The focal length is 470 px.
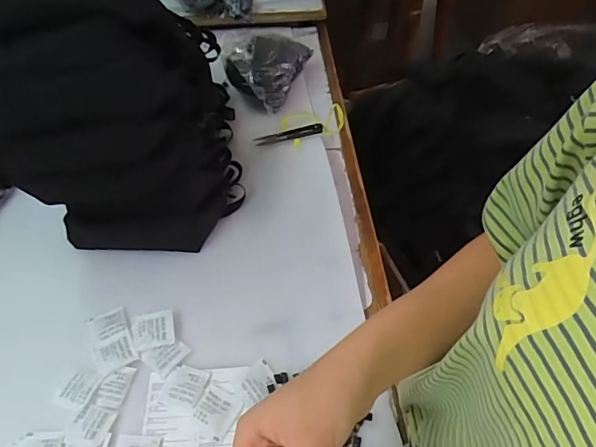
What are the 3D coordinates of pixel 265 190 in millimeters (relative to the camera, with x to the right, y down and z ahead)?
(-42, -43, 609)

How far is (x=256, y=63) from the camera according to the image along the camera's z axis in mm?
688

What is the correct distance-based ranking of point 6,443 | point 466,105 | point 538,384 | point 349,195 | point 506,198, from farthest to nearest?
point 466,105
point 349,195
point 6,443
point 506,198
point 538,384

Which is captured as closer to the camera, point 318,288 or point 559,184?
point 559,184

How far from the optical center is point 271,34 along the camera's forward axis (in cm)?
78.3

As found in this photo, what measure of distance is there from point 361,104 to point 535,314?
0.825 m

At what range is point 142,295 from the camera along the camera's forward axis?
0.517 meters

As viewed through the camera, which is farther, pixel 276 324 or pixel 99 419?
pixel 276 324

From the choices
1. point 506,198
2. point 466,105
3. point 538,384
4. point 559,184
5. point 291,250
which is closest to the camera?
point 538,384

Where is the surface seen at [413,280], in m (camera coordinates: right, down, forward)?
(0.239, 0.118, 0.968)

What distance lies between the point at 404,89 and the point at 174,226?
0.669 m

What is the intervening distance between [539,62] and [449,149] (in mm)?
303

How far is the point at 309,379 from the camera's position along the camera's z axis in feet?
0.946

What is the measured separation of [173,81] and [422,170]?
620 millimetres

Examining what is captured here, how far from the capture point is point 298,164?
0.644 m

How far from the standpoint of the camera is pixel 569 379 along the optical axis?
0.698ft

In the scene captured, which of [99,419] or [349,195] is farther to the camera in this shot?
[349,195]

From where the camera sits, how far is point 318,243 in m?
0.573

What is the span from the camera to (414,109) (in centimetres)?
95.3

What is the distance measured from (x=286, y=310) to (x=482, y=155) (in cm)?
61.6

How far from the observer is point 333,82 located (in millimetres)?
787

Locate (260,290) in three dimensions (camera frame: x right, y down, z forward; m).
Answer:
(-0.042, 0.075, 0.525)

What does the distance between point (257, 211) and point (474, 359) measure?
366 mm
